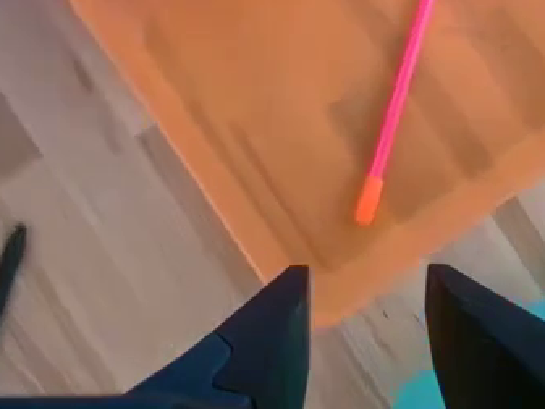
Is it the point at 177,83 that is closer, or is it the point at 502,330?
the point at 502,330

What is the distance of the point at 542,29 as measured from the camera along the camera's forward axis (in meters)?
0.272

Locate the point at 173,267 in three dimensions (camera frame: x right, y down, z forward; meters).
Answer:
(-0.051, 0.033, 0.283)

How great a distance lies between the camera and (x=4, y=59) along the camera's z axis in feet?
0.950

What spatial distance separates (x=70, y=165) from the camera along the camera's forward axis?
0.287 m

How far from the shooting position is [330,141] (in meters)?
0.279

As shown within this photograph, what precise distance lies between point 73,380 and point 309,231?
14.6cm

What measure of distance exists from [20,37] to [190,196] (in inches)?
4.85

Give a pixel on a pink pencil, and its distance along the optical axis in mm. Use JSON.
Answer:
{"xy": [409, 67], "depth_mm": 272}

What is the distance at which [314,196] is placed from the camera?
280mm

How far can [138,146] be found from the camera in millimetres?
285

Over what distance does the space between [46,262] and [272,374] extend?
0.826 ft

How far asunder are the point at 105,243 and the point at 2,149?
73 millimetres

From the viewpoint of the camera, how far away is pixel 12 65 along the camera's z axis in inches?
11.39

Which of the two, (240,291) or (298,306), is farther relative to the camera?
(240,291)

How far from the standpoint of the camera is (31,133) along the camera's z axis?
288 mm

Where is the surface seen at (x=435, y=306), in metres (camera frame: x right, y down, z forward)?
(0.030, 0.019, 0.095)
